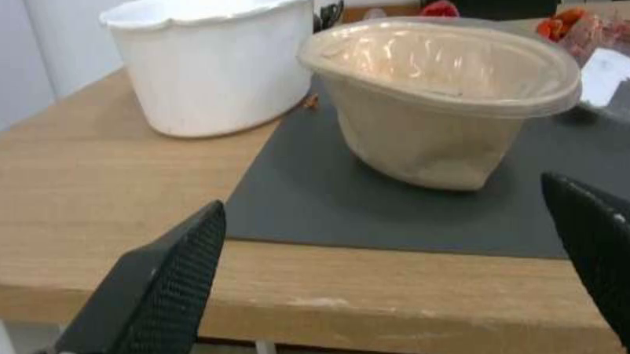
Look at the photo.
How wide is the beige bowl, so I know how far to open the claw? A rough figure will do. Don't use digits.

one hundred forty-four millimetres

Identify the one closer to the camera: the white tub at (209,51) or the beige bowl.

the beige bowl

